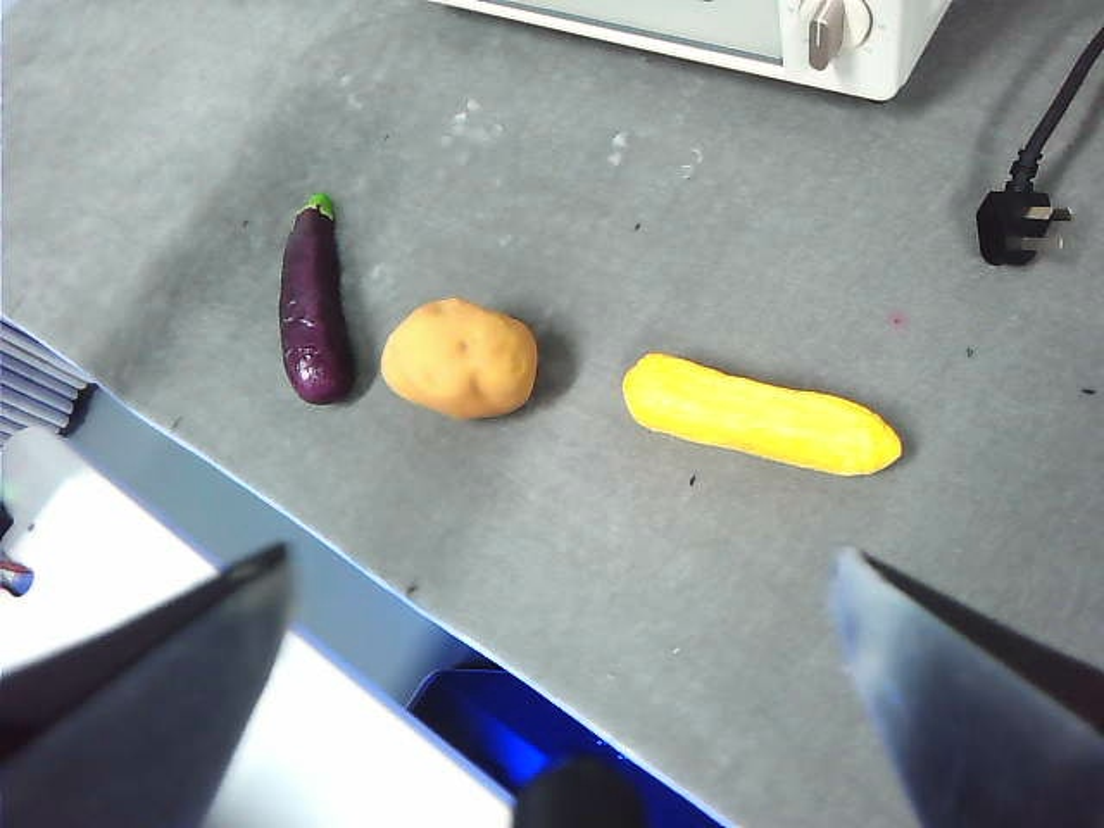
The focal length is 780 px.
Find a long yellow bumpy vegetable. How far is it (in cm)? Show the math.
Position in the image: (680, 397)
Endpoints: (623, 384), (901, 452)
Apparent size = sqrt((901 - 623)**2 + (452 - 384)**2) = 286 px
Actual size ~ 13.4 cm
Distance = focal length * actual size / apparent size = 780 * 13.4 / 286 = 36.5 cm
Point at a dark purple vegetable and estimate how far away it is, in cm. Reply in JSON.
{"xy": [313, 319], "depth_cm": 47.1}
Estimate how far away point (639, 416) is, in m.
0.395
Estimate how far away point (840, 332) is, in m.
0.404
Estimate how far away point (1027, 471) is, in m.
0.353
